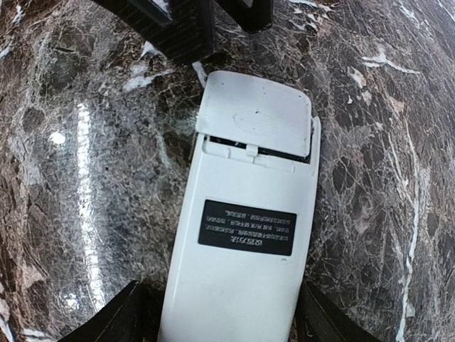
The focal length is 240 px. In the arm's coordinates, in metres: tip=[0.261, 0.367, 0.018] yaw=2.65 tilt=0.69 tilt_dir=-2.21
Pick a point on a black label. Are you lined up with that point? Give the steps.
Black label: at (229, 226)
Where the gripper would land if lowered vertically: (221, 295)
Offset right in the picture ≈ 0.001 m
Offset up in the picture ≈ 0.030 m
Picture right, in the arm's axes = (cos(yaw), sin(yaw)) = (cos(2.65), sin(2.65)) = (-0.882, 0.472)
Picture up, in the arm's axes = (-sin(yaw), cos(yaw)) = (-0.472, -0.882)
Move = offset right × picture right + offset up × picture up = 0.001 × (-0.882, 0.472) + 0.030 × (-0.472, -0.882) = (-0.015, -0.026) m
New position = tip + move = (0.261, 0.367) + (-0.015, -0.026) = (0.246, 0.341) m
Length of the move = √((-0.015)² + (-0.026)²) = 0.030 m
Lined up (within 0.02 m)? 0.030 ≥ 0.02, so no
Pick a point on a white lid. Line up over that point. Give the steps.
White lid: at (247, 110)
Where the gripper would land if lowered vertically: (221, 295)
Offset right in the picture ≈ 0.009 m
Offset up in the picture ≈ 0.077 m
Picture right, in the arm's axes = (cos(yaw), sin(yaw)) = (cos(2.65), sin(2.65)) = (-0.882, 0.472)
Picture up, in the arm's axes = (-sin(yaw), cos(yaw)) = (-0.472, -0.882)
Move = offset right × picture right + offset up × picture up = 0.009 × (-0.882, 0.472) + 0.077 × (-0.472, -0.882) = (-0.044, -0.064) m
New position = tip + move = (0.261, 0.367) + (-0.044, -0.064) = (0.217, 0.303) m
Length of the move = √((-0.044)² + (-0.064)²) = 0.078 m
Lined up before moving (within 0.02 m)? 0.078 ≥ 0.02, so no
